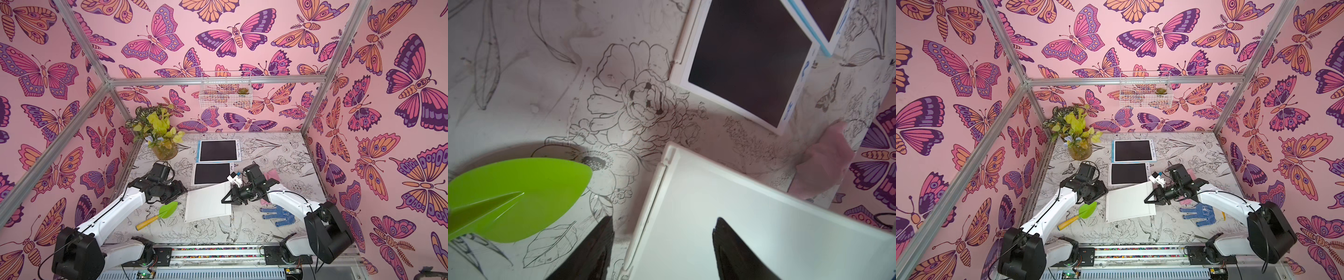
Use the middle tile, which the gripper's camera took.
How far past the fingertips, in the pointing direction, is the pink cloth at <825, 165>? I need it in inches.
7.7 inches

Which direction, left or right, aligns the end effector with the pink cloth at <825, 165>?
right

